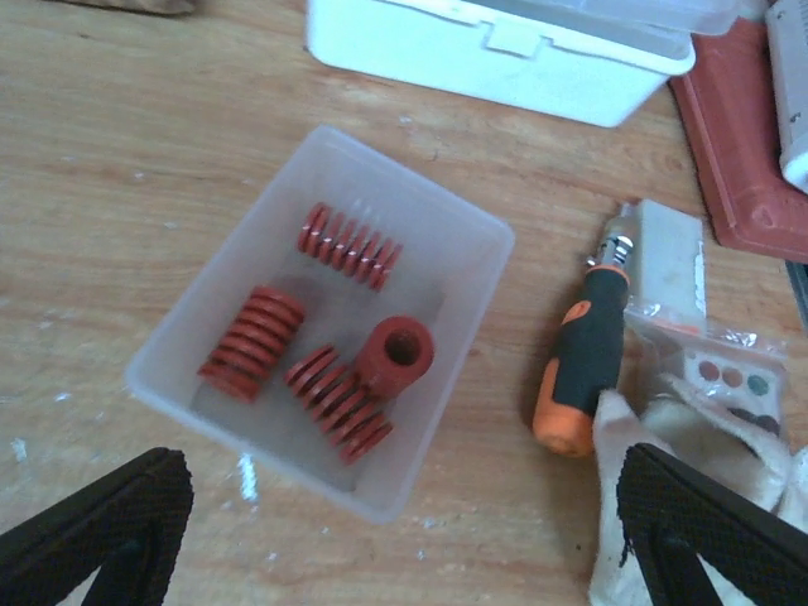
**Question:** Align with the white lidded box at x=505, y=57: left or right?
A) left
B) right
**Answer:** B

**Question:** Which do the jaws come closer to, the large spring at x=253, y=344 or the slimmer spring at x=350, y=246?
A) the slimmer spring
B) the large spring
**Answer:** B

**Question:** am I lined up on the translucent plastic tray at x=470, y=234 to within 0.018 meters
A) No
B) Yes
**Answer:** A

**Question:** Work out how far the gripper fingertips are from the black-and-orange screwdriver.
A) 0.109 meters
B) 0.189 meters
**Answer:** B

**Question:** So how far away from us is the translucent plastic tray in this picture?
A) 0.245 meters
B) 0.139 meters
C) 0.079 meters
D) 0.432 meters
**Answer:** A

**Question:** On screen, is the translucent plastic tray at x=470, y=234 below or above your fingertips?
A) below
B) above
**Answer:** B

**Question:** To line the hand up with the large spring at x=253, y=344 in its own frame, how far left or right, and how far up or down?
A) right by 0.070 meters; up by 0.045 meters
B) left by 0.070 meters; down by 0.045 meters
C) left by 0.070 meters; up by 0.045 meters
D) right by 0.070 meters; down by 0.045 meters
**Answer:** B

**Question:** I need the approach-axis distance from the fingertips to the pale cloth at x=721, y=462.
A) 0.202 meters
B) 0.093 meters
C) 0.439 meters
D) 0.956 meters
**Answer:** B

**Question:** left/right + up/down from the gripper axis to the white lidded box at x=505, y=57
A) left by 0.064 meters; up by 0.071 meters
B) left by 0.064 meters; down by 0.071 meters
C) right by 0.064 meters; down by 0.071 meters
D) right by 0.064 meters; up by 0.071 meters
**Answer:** D

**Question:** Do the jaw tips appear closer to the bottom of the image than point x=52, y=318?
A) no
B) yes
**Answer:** B

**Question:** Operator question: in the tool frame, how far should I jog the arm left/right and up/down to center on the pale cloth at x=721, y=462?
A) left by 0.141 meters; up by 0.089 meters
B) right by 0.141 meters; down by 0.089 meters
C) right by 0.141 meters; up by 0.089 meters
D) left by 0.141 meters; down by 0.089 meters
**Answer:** B

